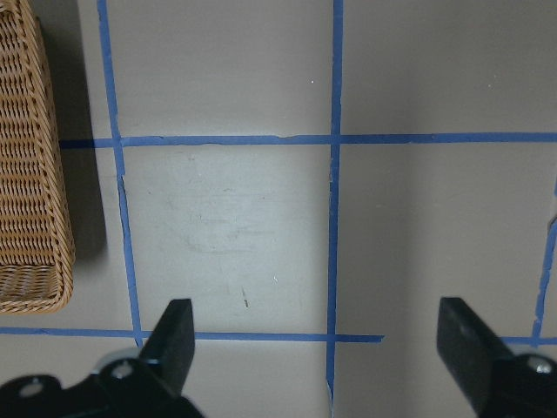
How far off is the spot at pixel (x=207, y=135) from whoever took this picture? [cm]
43.4 centimeters or so.

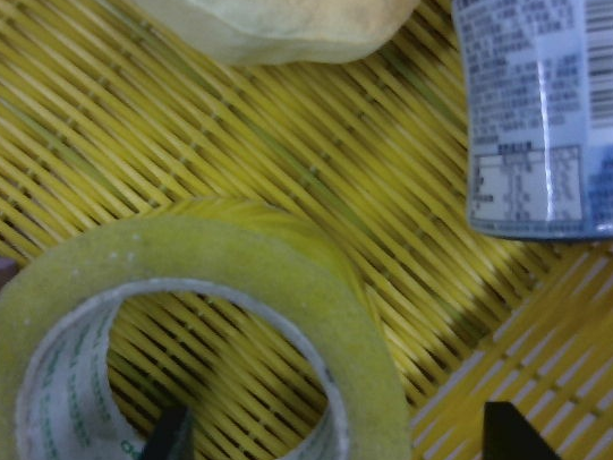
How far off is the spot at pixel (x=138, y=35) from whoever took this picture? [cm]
15.9 centimeters or so.

